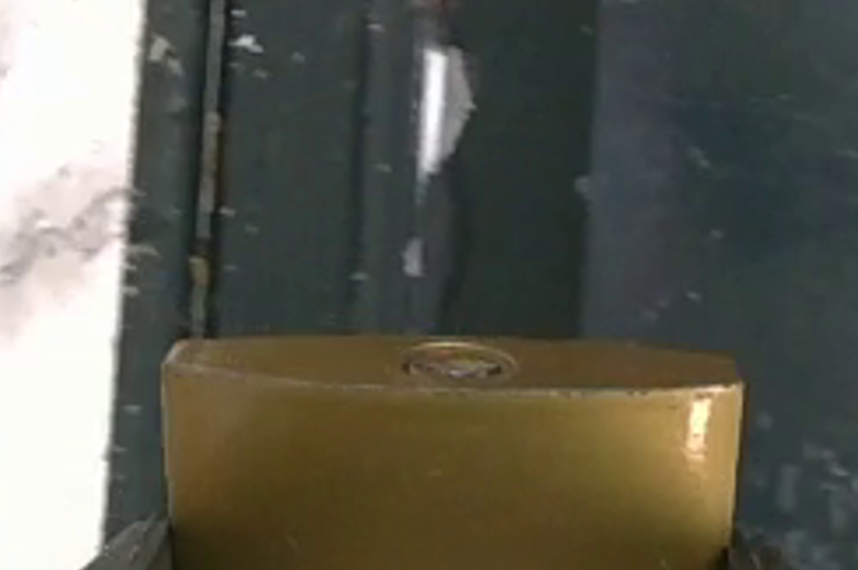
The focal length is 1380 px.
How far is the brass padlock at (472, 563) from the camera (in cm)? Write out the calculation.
Real span ≈ 5.3 cm
Endpoints: (176, 563), (719, 563)
Span in pixels = 719 - 176 = 543 px
Distance from the camera = focal length * real span / span in pixels = 1380 * 5.3 / 543 = 13.5 cm
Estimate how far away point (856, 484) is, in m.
0.522
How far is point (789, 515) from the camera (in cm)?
50.4
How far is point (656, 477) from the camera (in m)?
0.131
